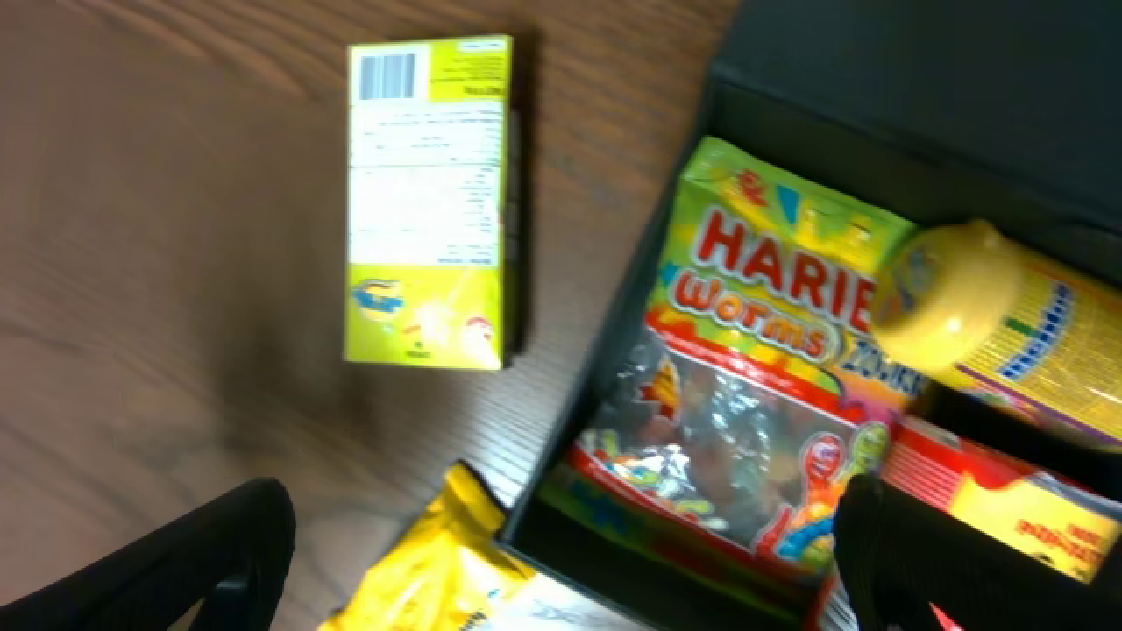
If the photo were rotated 180 degrees, which side of the yellow snack packet seen at [433, 588] would the bottle seen at [994, 321] be on, left or right? Answer in JSON.
Answer:
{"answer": "left"}
From the camera, which is not to the right of the other, the yellow snack packet seen at [433, 588] or the bottle seen at [994, 321]? Answer in JSON.
Answer:
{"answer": "the yellow snack packet"}
